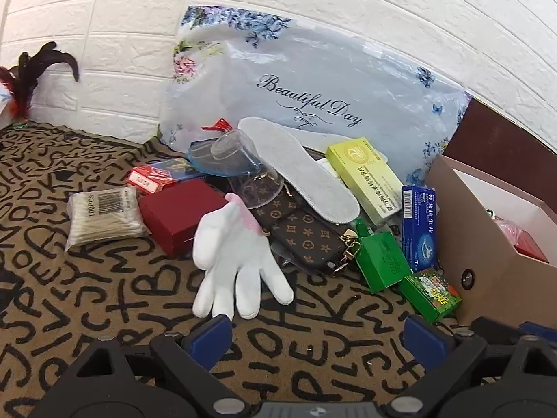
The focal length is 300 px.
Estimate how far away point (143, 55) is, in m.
0.38
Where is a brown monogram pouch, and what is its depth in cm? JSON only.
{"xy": [305, 234], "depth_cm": 32.3}
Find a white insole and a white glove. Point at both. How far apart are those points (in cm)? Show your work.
White insole: pixel (297, 173), depth: about 35.3 cm
White glove: pixel (236, 262), depth: about 27.5 cm
Offset in the image plane: about 11.4 cm
Depth offset = 35.3 - 27.5 = 7.8 cm
Straight-line distance = sqrt(offset in the image plane^2 + depth offset^2) = sqrt(11.4^2 + 7.8^2) = 13.8 cm
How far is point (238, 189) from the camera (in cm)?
35.3
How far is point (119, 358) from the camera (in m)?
0.07
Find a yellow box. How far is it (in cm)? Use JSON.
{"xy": [364, 181], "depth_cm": 36.9}
